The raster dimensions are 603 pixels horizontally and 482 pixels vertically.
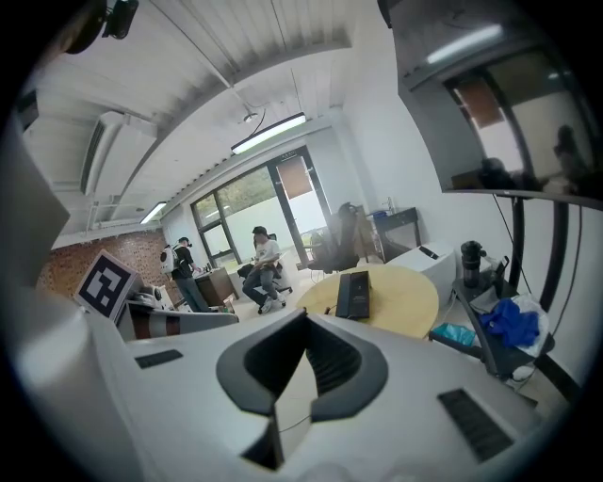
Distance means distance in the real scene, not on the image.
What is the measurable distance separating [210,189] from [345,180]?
10.175 feet

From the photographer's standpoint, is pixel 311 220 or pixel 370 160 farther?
pixel 311 220

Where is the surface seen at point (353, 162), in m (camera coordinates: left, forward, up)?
(-0.805, 2.040, 1.209)

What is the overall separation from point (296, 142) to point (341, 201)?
145.9 centimetres

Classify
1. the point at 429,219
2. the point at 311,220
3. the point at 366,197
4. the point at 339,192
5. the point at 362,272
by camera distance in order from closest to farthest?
1. the point at 362,272
2. the point at 429,219
3. the point at 366,197
4. the point at 339,192
5. the point at 311,220

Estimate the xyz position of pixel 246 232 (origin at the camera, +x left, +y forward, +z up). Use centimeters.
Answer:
(135.0, 318.3, 12.8)

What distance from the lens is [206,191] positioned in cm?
300.1

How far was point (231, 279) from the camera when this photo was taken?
2.50 meters

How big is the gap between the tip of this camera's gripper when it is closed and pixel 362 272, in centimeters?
48.6

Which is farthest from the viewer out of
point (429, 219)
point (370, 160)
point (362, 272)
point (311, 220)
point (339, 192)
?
point (311, 220)

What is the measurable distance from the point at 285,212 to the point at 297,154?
4.100 ft

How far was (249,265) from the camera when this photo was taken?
2.06 metres

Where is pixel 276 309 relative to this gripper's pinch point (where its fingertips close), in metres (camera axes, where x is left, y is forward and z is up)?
(0.368, 1.702, -0.943)

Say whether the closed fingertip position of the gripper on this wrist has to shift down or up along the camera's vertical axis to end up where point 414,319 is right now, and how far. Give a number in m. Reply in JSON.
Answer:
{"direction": "down", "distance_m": 0.180}

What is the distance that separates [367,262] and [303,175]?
2.08 m

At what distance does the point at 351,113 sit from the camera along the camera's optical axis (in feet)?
5.26

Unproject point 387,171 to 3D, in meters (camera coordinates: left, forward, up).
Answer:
(-1.006, 1.453, 0.788)

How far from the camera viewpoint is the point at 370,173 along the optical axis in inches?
76.62

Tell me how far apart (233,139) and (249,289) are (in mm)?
2463

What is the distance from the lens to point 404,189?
4.129 feet

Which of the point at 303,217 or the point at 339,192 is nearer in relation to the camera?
the point at 339,192

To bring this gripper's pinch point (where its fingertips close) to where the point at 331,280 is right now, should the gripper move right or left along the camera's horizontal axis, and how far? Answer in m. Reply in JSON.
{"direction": "right", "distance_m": 0.158}

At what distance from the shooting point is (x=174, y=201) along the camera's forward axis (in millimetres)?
2875

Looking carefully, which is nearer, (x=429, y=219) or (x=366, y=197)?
(x=429, y=219)

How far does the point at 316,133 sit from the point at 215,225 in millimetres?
3134

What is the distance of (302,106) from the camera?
1.77 metres

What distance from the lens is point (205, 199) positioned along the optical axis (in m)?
3.16
